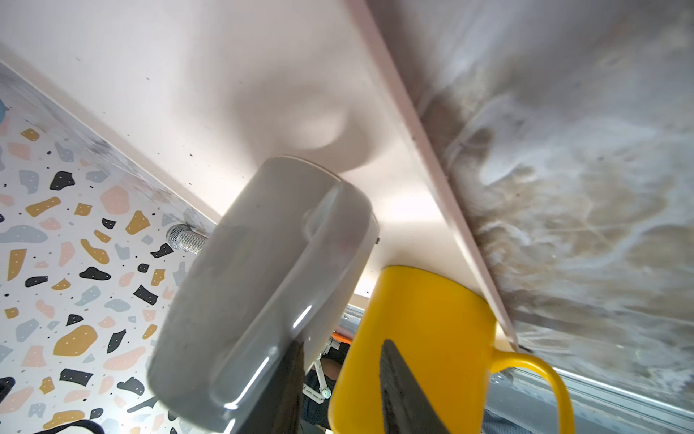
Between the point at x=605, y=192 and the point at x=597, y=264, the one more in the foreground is the point at x=605, y=192.
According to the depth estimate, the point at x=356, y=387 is 13 cm from the camera.
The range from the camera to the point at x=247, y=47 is 8 cm.
